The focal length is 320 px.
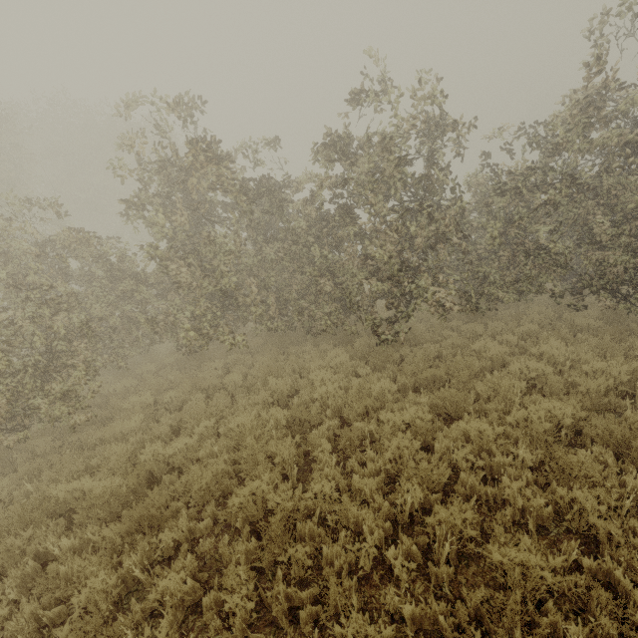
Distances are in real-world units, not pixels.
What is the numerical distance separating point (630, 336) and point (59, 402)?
13308 millimetres

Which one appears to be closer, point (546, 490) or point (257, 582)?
point (257, 582)

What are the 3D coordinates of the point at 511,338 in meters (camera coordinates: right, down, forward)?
(5.04, 0.51, 8.33)

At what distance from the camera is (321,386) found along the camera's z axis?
7.71 metres

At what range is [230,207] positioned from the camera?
10406 mm

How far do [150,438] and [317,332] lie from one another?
5507mm

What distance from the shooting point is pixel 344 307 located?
10.9 metres

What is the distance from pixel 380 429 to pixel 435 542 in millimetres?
2105

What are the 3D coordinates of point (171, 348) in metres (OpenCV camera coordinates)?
(-5.80, 1.16, 12.59)

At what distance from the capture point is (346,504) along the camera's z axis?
4402mm

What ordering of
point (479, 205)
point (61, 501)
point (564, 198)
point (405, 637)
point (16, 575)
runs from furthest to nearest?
point (479, 205)
point (564, 198)
point (61, 501)
point (16, 575)
point (405, 637)

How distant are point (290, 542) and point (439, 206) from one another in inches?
319

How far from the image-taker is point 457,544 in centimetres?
399

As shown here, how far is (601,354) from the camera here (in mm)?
7203

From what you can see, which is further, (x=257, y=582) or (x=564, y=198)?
(x=564, y=198)

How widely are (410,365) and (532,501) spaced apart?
13.4ft

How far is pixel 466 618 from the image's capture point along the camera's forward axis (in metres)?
3.10

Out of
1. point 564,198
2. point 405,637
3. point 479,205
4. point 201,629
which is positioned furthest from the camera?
point 479,205

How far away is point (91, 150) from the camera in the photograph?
81.6 feet

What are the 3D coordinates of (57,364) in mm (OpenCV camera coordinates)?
(-6216, 1078, 7578)

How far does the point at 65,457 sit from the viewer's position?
615cm

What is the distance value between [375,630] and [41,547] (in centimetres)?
488

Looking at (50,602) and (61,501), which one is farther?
(61,501)
